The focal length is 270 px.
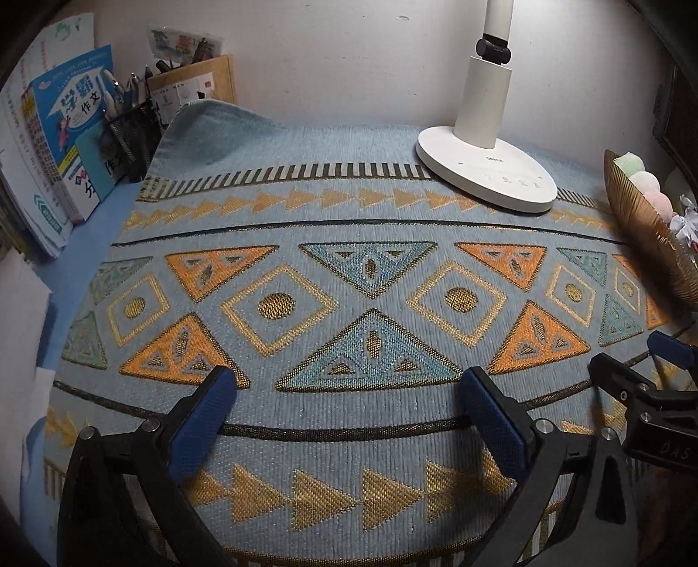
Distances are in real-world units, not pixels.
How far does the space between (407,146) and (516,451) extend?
0.923ft

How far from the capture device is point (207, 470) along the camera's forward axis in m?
0.086

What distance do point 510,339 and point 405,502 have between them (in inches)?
3.82

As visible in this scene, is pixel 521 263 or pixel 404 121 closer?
pixel 521 263

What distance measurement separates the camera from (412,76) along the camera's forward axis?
0.232 metres

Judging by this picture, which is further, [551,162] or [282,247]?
[551,162]

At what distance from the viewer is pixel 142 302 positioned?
0.136 metres

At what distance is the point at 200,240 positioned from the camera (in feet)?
0.548

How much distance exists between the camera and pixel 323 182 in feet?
0.672

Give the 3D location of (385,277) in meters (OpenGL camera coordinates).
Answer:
(0.022, 0.008, -0.147)

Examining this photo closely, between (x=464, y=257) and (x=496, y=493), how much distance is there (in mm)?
135

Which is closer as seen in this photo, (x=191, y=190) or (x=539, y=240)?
(x=539, y=240)

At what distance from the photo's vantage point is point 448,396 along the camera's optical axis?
10.8 centimetres

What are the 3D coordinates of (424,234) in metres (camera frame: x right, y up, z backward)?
(0.052, 0.037, -0.169)

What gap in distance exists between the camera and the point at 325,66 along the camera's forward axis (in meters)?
0.224

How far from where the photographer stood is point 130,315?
0.428 feet

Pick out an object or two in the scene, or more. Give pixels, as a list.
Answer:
- black mesh pen holder (131, 135)

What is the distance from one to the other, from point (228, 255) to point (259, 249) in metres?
0.021
